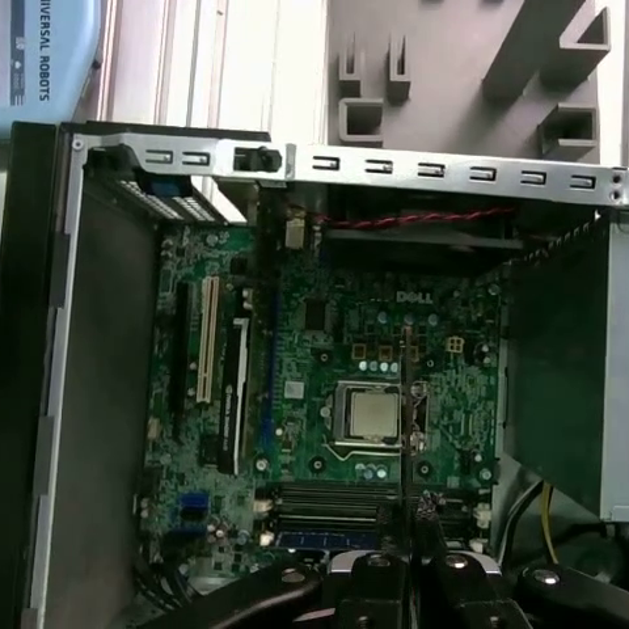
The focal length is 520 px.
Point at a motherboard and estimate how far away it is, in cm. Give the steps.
Pixel: (281, 405)
Opposite edges: (149, 401), (496, 433)
Size in pixels = √((496 − 149)² + (433 − 401)²) = 348 px
Physical size ≈ 24.5 cm
Depth = focal length × physical size / size in pixels = 520 × 24.5 / 348 = 36.6 cm
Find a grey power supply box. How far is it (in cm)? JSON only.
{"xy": [628, 444], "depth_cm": 23.1}
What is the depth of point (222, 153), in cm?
21.4
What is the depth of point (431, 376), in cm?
37.0
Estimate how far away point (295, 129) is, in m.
0.389
